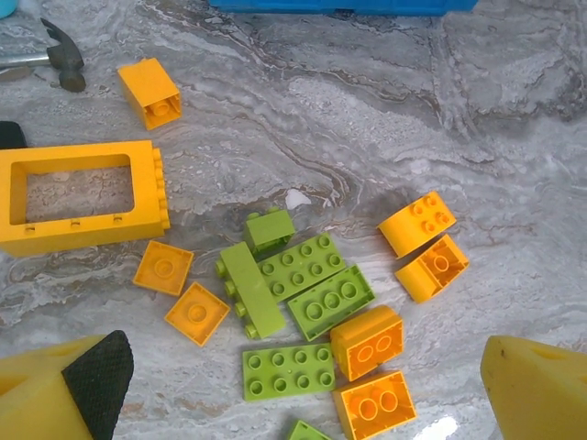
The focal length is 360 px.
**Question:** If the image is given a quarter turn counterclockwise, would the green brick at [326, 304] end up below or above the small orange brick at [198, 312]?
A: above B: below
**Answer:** A

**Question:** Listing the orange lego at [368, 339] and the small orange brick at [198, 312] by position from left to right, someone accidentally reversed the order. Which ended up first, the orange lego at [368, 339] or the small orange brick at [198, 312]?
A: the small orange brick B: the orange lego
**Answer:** B

